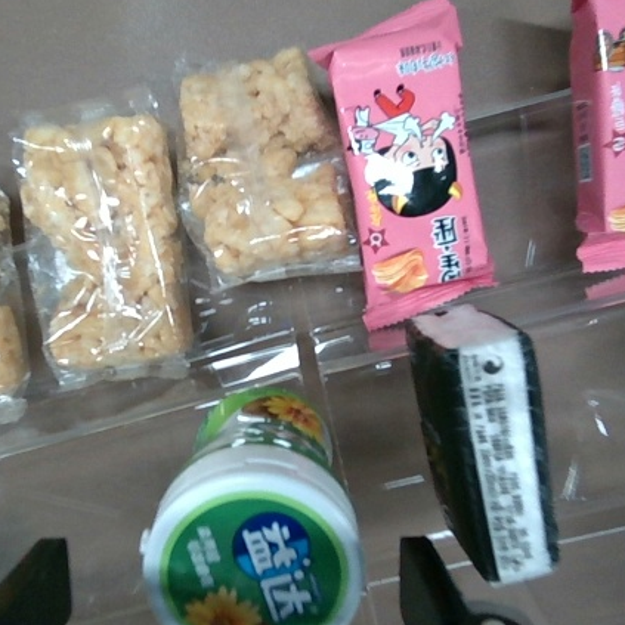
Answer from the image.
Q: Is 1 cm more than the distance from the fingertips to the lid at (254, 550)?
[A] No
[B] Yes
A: A
